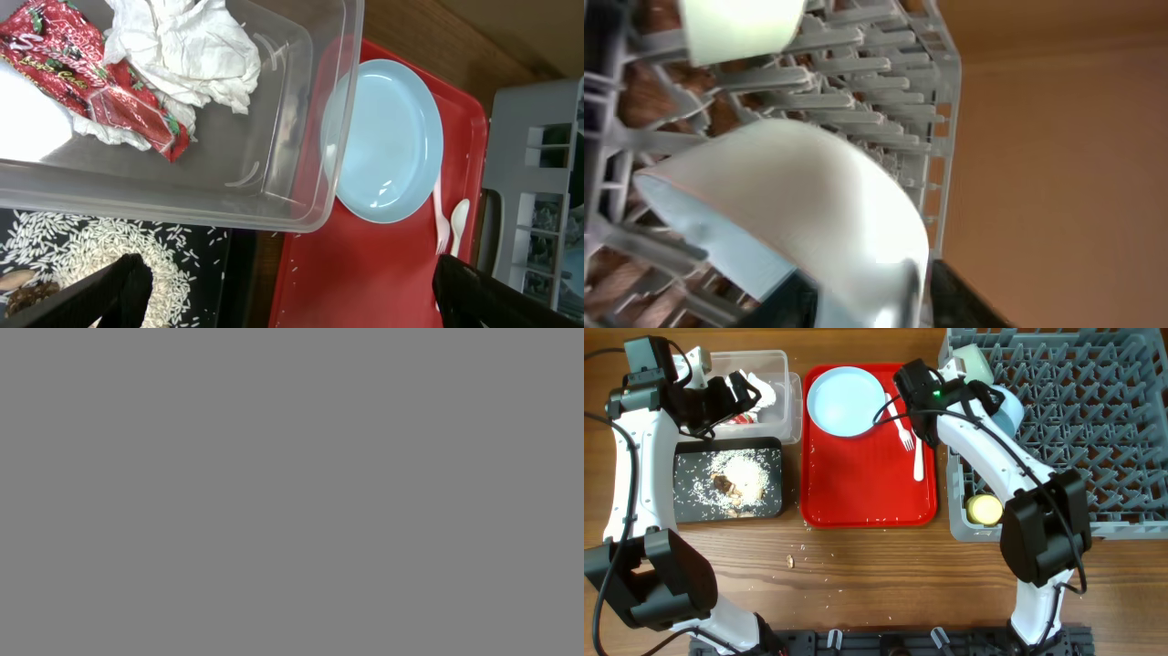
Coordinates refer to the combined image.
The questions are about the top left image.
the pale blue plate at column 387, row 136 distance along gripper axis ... 10.5 inches
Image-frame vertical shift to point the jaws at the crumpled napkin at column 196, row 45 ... Up
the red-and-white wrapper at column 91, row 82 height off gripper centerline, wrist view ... Up: 1.4 inches
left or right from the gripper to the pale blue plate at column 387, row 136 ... Right
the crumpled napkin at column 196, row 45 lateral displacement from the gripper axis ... Left: 2.9 inches
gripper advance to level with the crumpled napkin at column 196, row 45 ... 6.7 inches
